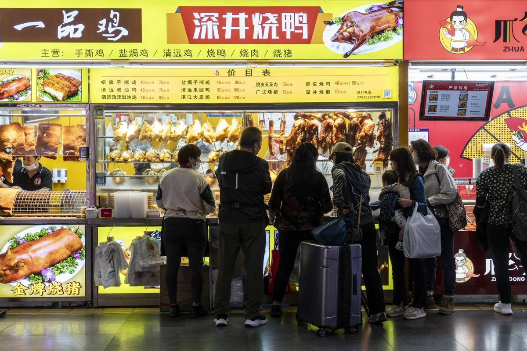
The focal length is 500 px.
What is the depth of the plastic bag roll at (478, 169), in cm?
661.7
